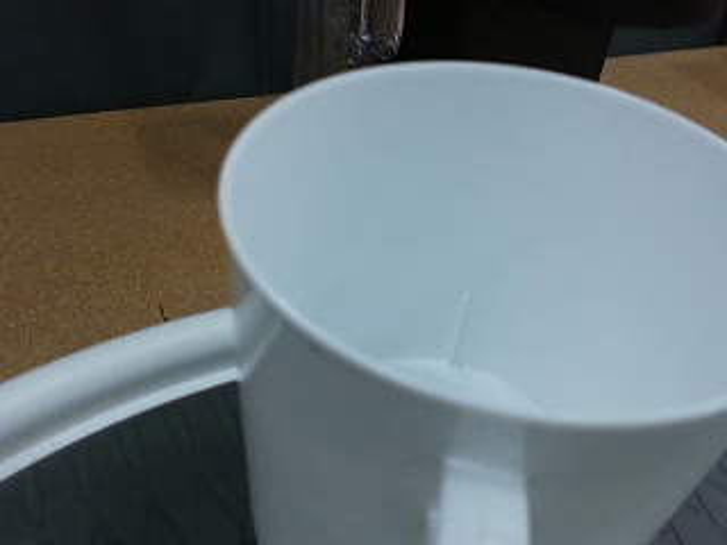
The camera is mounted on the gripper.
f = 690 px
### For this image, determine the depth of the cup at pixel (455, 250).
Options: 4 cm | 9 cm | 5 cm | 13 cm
13 cm

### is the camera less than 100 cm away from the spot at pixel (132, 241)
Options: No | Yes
Yes

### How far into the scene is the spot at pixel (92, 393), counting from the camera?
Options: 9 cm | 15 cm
15 cm

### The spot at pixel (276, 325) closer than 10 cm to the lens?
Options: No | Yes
Yes

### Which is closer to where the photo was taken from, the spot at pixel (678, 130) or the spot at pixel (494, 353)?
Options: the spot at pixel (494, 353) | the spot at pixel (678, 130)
the spot at pixel (678, 130)

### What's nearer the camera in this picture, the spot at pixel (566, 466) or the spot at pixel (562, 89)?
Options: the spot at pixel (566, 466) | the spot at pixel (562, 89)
the spot at pixel (566, 466)

